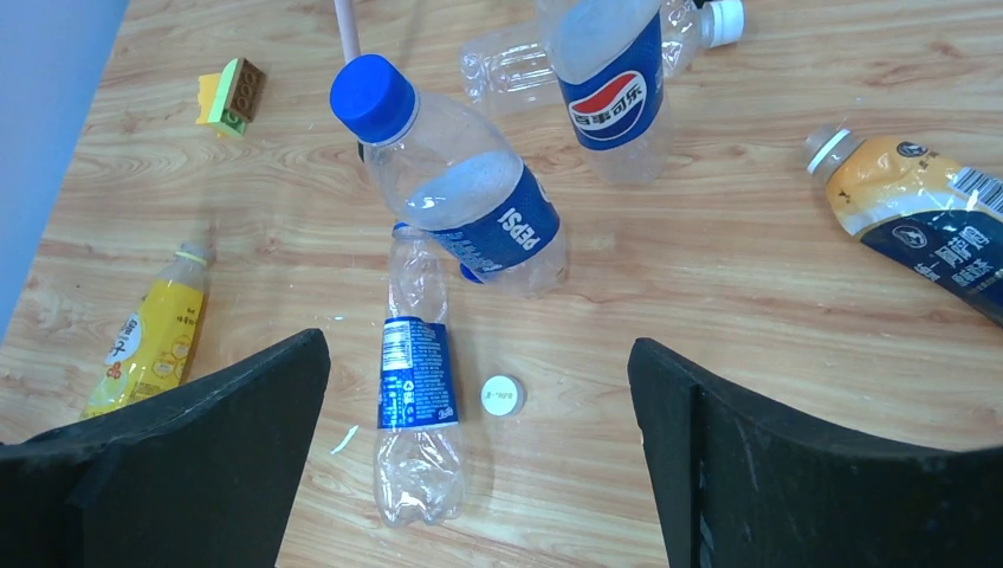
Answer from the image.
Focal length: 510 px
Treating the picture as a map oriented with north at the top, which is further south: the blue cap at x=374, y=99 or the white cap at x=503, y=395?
The white cap

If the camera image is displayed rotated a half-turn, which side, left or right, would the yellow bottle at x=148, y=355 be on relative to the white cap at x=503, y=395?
Right

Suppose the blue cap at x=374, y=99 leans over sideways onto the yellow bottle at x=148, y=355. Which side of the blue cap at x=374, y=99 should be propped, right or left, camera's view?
Left

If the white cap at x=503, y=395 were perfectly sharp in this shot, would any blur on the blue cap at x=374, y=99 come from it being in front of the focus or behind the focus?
In front of the focus

